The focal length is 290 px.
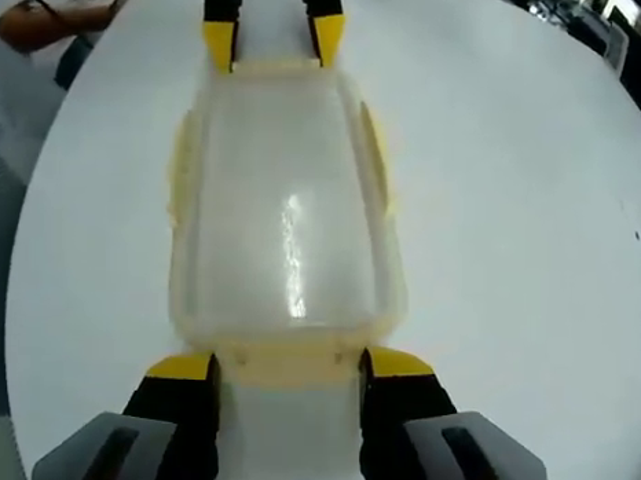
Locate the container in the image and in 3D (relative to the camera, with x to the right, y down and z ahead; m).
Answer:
[290,217], at (-0.014, -0.011, 0.140)

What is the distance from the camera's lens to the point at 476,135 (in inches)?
7.50

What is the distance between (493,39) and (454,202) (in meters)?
0.295

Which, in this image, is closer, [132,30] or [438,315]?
[438,315]

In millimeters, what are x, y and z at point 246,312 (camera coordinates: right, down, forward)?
(-32, 33, 125)

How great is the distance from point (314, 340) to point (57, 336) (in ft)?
0.498

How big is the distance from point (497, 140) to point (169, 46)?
0.299 metres

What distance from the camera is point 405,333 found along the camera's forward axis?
138mm

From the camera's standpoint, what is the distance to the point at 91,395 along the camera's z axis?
0.350ft

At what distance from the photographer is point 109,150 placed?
156 millimetres

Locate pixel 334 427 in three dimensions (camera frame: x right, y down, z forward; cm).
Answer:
(0.9, 9.0, 12.0)

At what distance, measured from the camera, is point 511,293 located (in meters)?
0.151

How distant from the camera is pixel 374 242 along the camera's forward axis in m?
0.142

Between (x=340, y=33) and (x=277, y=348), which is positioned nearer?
(x=277, y=348)

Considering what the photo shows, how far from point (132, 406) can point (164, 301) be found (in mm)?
74

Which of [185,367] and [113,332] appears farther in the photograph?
[113,332]

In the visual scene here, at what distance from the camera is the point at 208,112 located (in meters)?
0.163

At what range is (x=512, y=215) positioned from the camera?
170 millimetres
